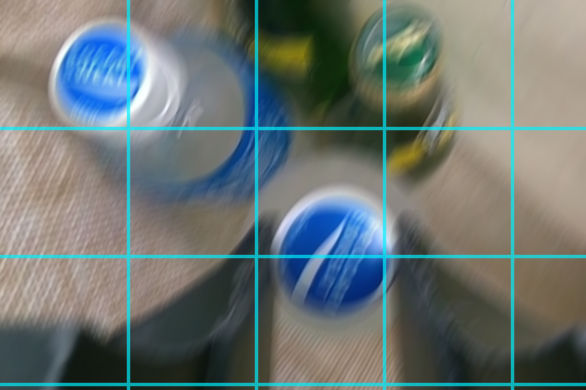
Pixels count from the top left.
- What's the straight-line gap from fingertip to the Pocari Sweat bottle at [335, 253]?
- 0.9 in in a straight line.
